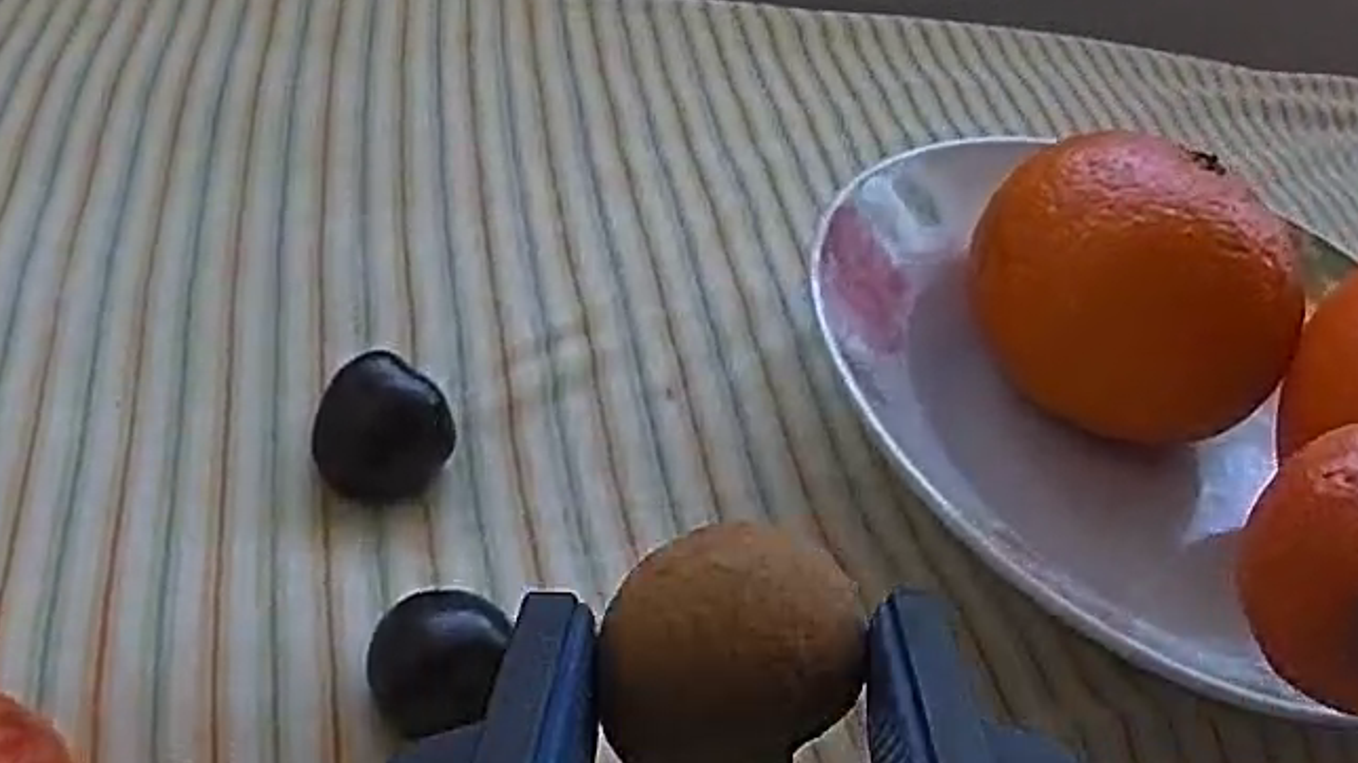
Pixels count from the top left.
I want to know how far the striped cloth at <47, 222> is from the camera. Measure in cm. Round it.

Looks like 26 cm.

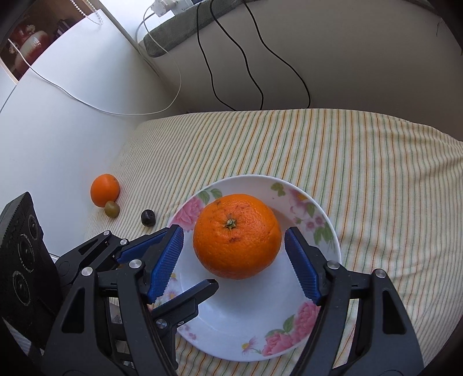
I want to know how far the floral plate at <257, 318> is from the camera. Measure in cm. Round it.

Looks like 12 cm.

